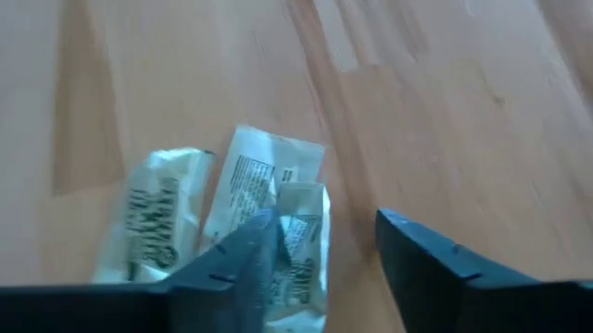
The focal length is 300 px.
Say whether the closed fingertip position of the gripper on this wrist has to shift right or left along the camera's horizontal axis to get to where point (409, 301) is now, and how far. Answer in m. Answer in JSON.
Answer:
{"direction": "right", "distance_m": 0.019}

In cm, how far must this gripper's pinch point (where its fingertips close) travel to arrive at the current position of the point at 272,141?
3.6

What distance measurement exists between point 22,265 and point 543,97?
0.213 m

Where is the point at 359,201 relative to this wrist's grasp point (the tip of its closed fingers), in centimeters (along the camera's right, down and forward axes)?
(1.2, -0.6, 0.4)

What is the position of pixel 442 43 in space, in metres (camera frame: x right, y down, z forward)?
(0.059, -0.051, 0.124)

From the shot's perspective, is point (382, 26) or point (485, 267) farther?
point (382, 26)

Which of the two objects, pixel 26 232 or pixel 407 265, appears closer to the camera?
pixel 407 265

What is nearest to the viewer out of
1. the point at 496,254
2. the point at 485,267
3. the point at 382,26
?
the point at 485,267

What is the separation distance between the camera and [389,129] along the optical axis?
11.8cm

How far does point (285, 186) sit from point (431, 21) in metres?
0.093

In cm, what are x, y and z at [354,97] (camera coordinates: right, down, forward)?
(2.2, -2.8, 12.1)

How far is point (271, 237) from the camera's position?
0.302 ft

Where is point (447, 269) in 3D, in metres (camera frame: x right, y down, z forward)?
(0.031, 0.022, 0.064)

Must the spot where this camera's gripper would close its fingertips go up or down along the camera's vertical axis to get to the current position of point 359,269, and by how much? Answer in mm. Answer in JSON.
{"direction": "down", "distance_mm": 18}

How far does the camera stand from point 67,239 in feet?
0.384

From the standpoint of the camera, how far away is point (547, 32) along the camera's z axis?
12.2 centimetres

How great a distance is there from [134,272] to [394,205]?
0.318 ft

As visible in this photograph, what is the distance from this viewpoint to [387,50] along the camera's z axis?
12.5cm

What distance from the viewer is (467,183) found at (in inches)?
4.39

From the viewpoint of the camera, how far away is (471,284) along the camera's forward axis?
57 mm

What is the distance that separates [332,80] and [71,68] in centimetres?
11.6

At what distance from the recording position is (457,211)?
0.360 ft

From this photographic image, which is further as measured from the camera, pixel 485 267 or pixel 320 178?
pixel 320 178

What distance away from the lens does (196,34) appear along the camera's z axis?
132 millimetres

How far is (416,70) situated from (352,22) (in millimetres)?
34

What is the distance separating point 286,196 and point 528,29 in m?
0.121

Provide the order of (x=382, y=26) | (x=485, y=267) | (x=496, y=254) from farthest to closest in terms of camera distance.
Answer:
(x=382, y=26), (x=496, y=254), (x=485, y=267)
